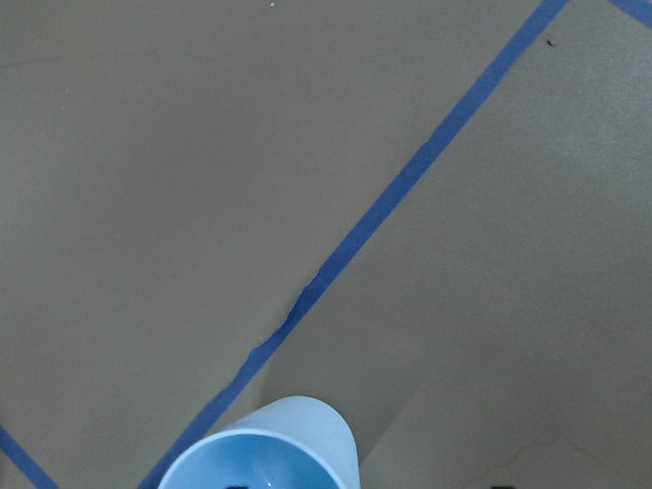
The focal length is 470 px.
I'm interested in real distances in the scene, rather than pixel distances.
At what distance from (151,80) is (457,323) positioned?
0.219 meters

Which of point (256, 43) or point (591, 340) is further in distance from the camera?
point (256, 43)

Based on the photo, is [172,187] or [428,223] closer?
[428,223]

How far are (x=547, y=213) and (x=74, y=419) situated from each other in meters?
0.285

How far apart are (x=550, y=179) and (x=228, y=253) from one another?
17.3 centimetres

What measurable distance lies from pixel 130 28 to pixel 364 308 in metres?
0.212

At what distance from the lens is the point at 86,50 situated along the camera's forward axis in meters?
0.280

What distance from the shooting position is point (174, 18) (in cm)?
27.2

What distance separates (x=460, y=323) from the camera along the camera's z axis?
240mm

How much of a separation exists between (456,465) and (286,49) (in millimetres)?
238

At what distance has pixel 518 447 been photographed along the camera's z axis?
0.766 ft

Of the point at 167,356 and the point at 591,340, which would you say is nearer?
the point at 591,340

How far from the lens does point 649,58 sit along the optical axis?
9.09 inches

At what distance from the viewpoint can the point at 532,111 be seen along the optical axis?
23.9 cm

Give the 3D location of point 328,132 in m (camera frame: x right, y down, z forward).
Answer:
(0.001, -0.060, 0.255)

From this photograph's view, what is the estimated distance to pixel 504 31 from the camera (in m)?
0.242

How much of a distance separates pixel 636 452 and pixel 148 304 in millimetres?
263

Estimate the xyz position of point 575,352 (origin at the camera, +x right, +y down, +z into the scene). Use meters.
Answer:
(0.123, 0.054, 0.232)

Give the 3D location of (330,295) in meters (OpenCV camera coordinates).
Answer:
(0.002, 0.028, 0.251)

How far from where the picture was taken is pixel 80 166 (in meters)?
0.278

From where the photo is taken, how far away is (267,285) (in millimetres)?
257
